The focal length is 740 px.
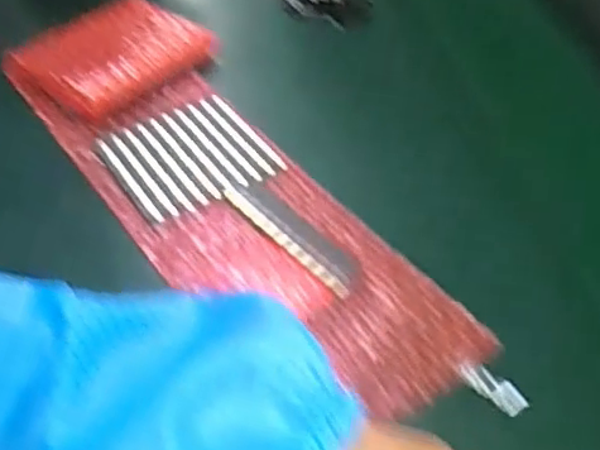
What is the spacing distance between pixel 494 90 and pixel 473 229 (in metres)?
0.12

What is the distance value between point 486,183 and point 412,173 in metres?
0.06

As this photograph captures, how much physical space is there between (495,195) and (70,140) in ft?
1.04

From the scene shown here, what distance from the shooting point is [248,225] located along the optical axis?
0.43 m

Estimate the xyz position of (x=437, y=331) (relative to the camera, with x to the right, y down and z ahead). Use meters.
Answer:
(0.069, 0.054, 0.388)

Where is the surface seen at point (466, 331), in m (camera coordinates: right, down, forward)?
(0.084, 0.054, 0.389)

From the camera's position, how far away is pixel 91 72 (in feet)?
1.57

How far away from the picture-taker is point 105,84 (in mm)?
476

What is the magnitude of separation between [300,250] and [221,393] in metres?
0.19

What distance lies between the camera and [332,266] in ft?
1.35

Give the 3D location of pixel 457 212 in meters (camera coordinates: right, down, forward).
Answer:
(0.123, -0.010, 0.600)

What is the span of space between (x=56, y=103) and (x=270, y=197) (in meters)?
0.17

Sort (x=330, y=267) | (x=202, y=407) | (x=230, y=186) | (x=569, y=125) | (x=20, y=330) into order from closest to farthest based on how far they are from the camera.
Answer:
1. (x=202, y=407)
2. (x=20, y=330)
3. (x=330, y=267)
4. (x=230, y=186)
5. (x=569, y=125)

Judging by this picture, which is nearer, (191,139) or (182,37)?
(191,139)

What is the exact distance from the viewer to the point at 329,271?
0.41m

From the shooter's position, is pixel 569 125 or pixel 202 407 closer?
pixel 202 407

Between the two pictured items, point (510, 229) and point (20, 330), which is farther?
point (510, 229)

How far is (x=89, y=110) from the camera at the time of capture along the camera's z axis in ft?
1.58

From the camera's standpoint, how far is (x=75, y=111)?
0.49 meters

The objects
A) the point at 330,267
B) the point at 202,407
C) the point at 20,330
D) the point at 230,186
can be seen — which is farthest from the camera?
the point at 230,186

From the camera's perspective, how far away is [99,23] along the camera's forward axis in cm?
54.5

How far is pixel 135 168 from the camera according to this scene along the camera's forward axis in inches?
18.15

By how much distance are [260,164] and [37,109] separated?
0.548 feet
